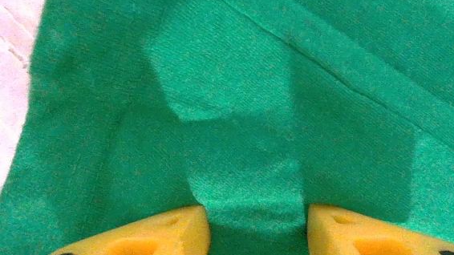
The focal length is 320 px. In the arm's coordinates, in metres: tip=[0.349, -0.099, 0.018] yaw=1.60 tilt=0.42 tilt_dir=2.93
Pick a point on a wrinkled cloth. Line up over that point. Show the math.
Wrinkled cloth: pixel (252, 64)
Spot straight below the gripper: (254, 220)
Error right in the picture ≈ -0.001 m
Error up in the picture ≈ 0.046 m
Picture right, in the arm's axes = (cos(yaw), sin(yaw)) = (cos(1.60), sin(1.60)) = (-0.029, 1.000)
Picture up, in the arm's axes = (-sin(yaw), cos(yaw)) = (-1.000, -0.029)
Move = error right × picture right + error up × picture up = -0.001 × (-0.029, 1.000) + 0.046 × (-1.000, -0.029) = (-0.046, -0.002) m
New position = tip + move = (0.349, -0.099) + (-0.046, -0.002) = (0.303, -0.101) m
Length of the move = √((-0.046)² + (-0.002)²) = 0.046 m
Already lined up (within 0.02 m)? 0.046 ≥ 0.02, so no
